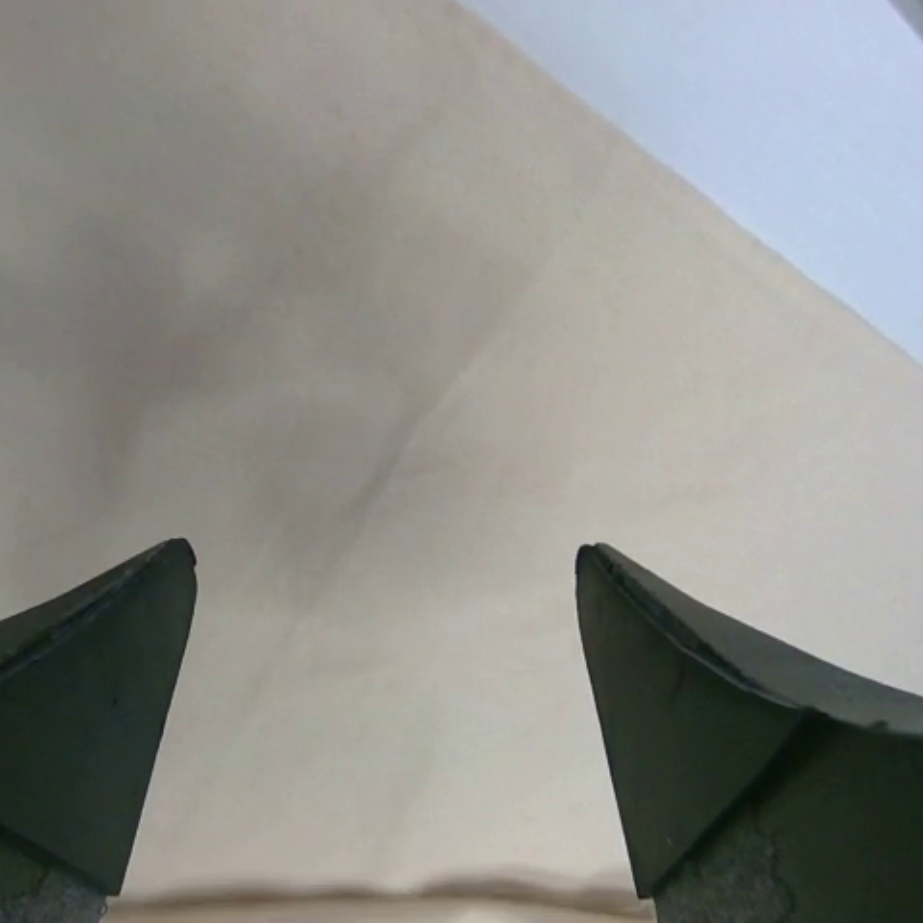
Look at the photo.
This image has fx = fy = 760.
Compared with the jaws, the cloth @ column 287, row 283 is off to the left.
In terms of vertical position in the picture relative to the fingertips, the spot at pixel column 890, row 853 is further down.
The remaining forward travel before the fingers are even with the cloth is 6.6 cm.
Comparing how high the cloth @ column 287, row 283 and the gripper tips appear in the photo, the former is higher.
